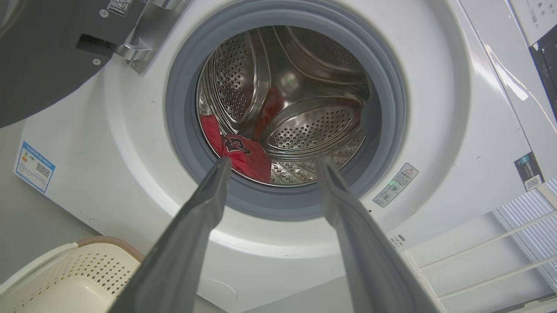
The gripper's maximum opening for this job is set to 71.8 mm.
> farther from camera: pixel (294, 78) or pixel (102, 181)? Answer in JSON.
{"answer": "pixel (294, 78)"}
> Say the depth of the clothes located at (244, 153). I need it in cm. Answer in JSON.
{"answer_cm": 55.9}
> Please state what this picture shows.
The picture shows an open front-loading washing machine with a red cloth item inside its drum, viewed from behind two gripper fingers.
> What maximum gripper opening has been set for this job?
The maximum gripper opening is set to 71.8 mm.
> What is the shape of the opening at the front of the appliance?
Round.
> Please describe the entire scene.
A white front-loading washing machine stands with its door open, and a red fabric item with a dark marking lies in its metal drum. Two grey gripper fingers extend into view from the bottom, and a cream-coloured perforated basket is at the lower left. A white rack with several bars is visible at the lower right.
